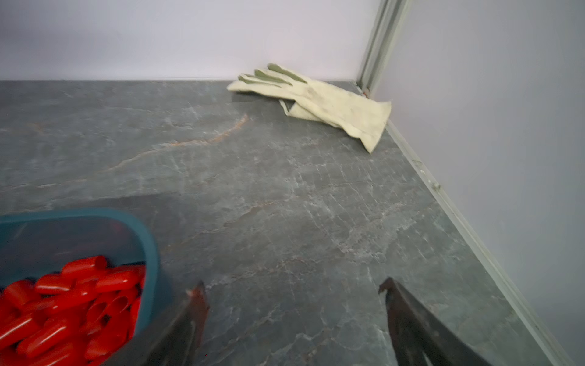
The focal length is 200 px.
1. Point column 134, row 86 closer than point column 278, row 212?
no
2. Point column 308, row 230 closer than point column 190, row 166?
yes
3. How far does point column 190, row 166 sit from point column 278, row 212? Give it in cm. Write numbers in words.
twelve centimetres
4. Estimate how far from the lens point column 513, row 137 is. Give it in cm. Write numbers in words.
twenty-two centimetres
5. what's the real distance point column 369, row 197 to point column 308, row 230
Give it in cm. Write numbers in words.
nine centimetres
